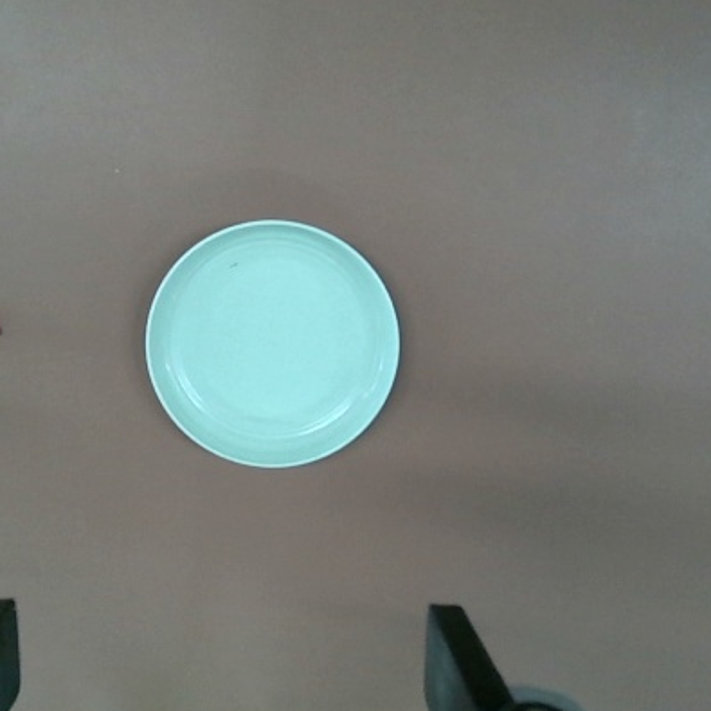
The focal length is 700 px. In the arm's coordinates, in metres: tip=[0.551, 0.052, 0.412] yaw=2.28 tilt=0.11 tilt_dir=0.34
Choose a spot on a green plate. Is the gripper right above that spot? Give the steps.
Green plate: pixel (270, 344)
Where the gripper would land: (275, 331)
Error right in the picture ≈ -0.003 m
Error up in the picture ≈ -0.012 m
Picture right, in the arm's axes = (cos(yaw), sin(yaw)) = (cos(2.28), sin(2.28)) = (-0.651, 0.759)
Picture up, in the arm's axes = (-sin(yaw), cos(yaw)) = (-0.759, -0.651)
Move = error right × picture right + error up × picture up = -0.003 × (-0.651, 0.759) + (-0.012) × (-0.759, -0.651) = (0.011, 0.006) m
Target = tip + move = (0.551, 0.052) + (0.011, 0.006) = (0.562, 0.058) m
Length of the move = √(0.011² + 0.006²) = 0.013 m
Lined up (within 0.02 m)? 0.013 < 0.02, so yes
